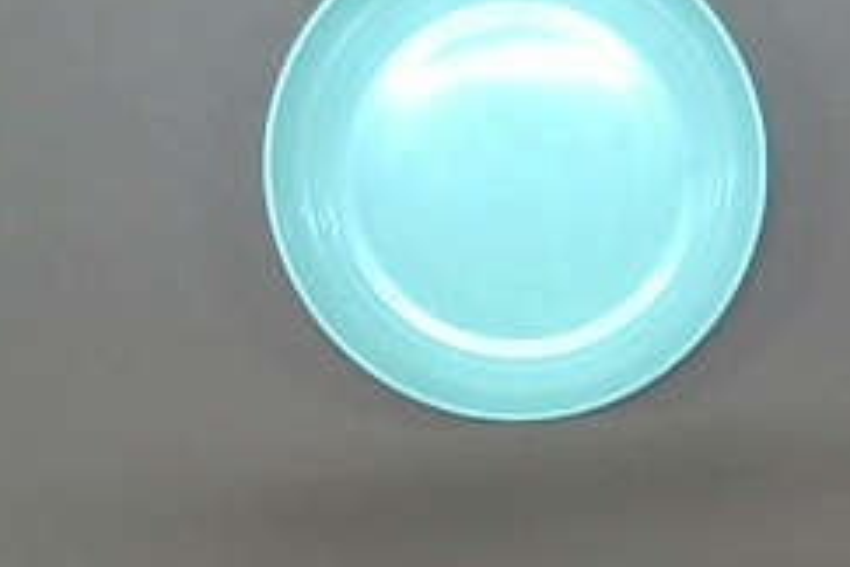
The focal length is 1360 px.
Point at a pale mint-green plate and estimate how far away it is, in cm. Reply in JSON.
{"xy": [515, 145], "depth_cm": 54.4}
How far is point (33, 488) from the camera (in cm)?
57.4
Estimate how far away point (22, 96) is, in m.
0.547
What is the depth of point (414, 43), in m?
0.537
